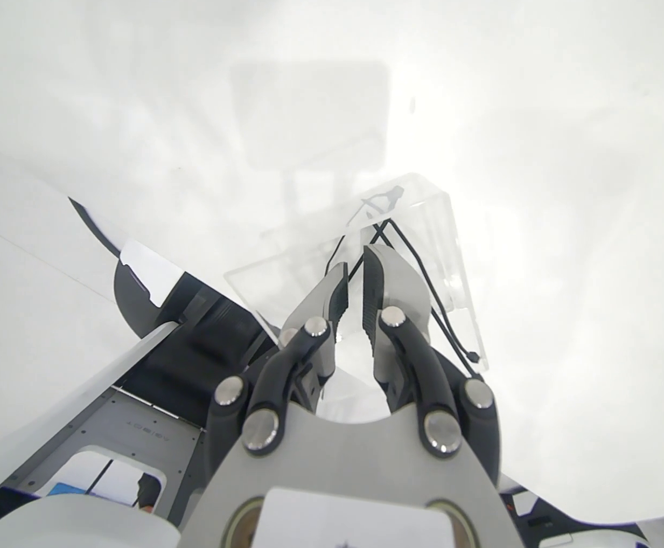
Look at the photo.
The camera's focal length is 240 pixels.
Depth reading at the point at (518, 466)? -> approx. 9.4 in
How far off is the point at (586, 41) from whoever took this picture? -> approx. 3.0 in
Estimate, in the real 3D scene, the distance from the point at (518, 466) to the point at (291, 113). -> approx. 14.4 in
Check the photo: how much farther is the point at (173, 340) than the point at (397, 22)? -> approx. 17.7 in
